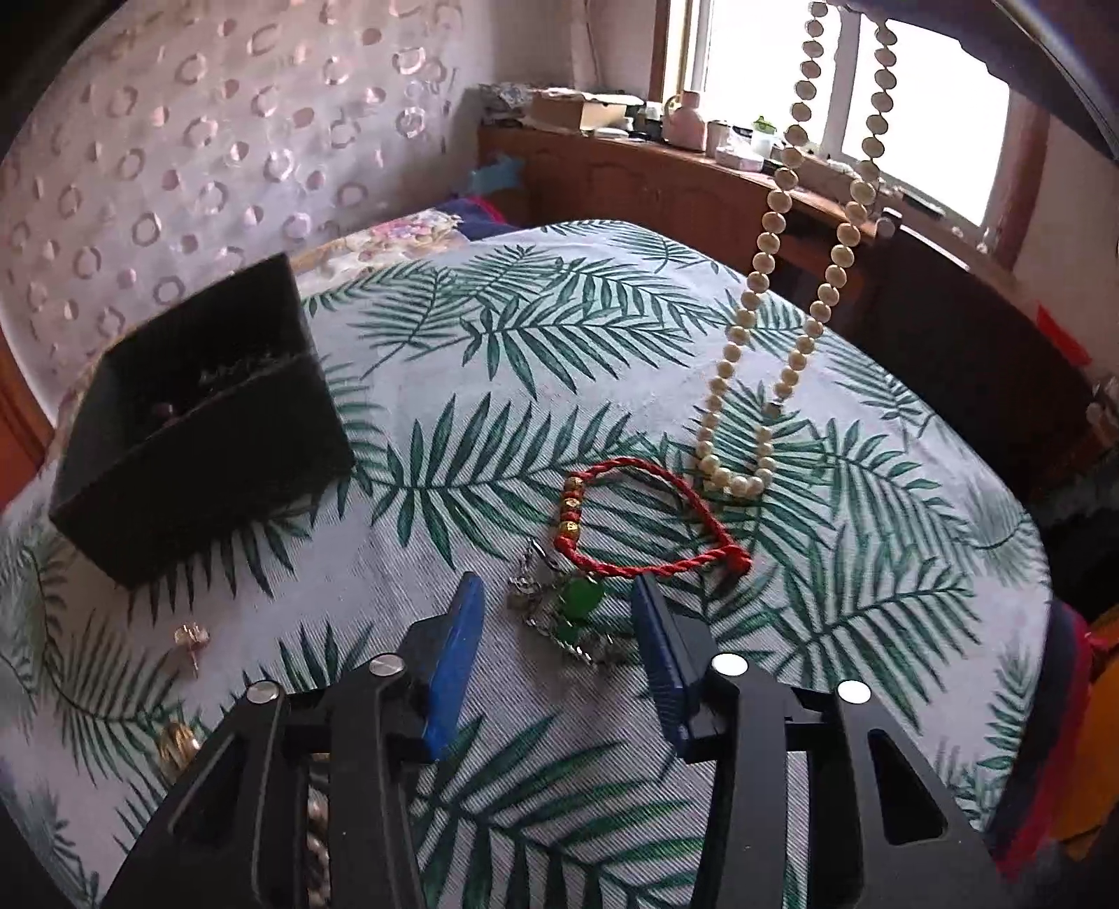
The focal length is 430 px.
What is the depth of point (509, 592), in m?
0.130
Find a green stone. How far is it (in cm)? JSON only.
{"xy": [580, 594], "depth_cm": 12.3}
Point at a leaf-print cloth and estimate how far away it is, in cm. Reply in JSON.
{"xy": [491, 367], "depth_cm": 19.9}
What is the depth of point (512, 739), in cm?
10.2
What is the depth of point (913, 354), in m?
0.476
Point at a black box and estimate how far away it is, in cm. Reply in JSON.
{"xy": [250, 446], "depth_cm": 11.8}
